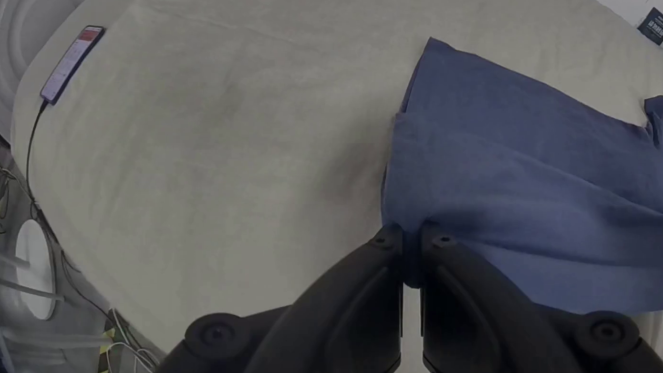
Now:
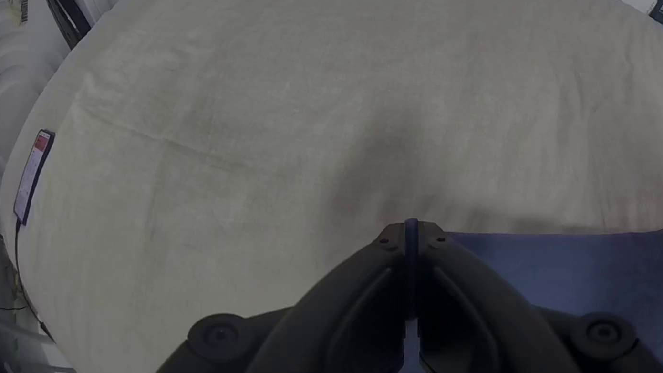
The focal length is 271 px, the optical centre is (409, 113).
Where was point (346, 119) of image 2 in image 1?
[392, 33]
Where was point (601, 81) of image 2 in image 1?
[575, 54]
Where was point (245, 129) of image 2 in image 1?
[318, 29]
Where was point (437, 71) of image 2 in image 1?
[455, 20]
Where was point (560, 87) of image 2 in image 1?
[541, 48]
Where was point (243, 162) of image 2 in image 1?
[317, 47]
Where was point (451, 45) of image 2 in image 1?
[466, 6]
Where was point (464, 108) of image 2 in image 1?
[472, 44]
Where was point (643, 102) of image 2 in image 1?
[609, 77]
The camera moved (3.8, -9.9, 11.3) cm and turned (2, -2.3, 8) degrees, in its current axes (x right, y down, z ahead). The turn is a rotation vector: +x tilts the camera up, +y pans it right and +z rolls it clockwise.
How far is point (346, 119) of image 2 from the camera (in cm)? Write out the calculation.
In image 1: (392, 33)
Lens distortion: small
Without the rotation = (392, 33) rotated by (-2, 2.3, -8) degrees = (393, 46)
Parallax in y = 46 - 119 = -73 px
Pixels from centre = 46 - 113 = -67 px
Depth = (focal length * move down - pixels from centre * move ahead) / parallax = (271 * (-9.9) - (-67) * 11.3) / (-73) = (-2682.9 - (-757.1)) / (-73) = -1925.8 / (-73) = 26.4 cm
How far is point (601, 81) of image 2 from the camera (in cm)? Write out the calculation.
In image 1: (575, 54)
Lens distortion: too large to triangulate
Depth ~ 34.6 cm
